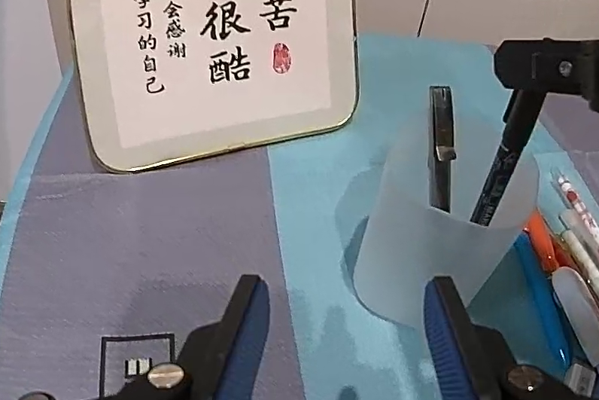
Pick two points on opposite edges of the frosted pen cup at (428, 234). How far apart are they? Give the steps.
True size ≈ 11.3 cm
Opposite edges: (381, 316), (492, 125)
Apparent size = √((492 − 381)² + (316 − 125)²) = 221 px
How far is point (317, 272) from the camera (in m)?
0.26
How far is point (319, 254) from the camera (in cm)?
26.4
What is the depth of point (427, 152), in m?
0.21
